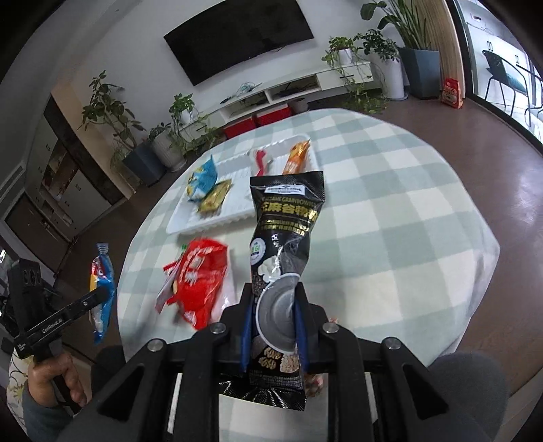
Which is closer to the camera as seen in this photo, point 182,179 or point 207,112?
point 182,179

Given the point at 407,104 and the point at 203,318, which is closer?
the point at 203,318

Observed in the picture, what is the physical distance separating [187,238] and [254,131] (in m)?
0.384

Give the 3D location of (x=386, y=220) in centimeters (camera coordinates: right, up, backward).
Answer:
(13.9, 1.9, -22.5)

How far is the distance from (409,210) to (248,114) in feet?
7.200

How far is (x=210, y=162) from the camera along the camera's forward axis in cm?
36.2

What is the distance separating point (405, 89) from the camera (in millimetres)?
1451

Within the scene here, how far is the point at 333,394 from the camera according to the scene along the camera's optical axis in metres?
0.049

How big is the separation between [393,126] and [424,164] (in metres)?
0.149

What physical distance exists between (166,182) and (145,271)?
2210 mm

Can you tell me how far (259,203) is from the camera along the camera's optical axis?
5.11 inches

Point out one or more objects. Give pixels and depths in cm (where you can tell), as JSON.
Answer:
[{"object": "white tray", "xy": [238, 204]}, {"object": "red bag", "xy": [200, 279], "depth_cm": 21.6}, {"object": "black grain-snack pouch", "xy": [285, 231], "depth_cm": 11.9}]

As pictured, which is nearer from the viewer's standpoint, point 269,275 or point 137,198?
point 269,275

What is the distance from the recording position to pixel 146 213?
1.926 meters

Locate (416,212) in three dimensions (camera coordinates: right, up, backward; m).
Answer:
(0.179, 0.029, -0.212)

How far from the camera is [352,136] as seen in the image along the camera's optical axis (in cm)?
36.6

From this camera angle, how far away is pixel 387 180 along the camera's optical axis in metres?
0.263

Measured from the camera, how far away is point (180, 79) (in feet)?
5.521
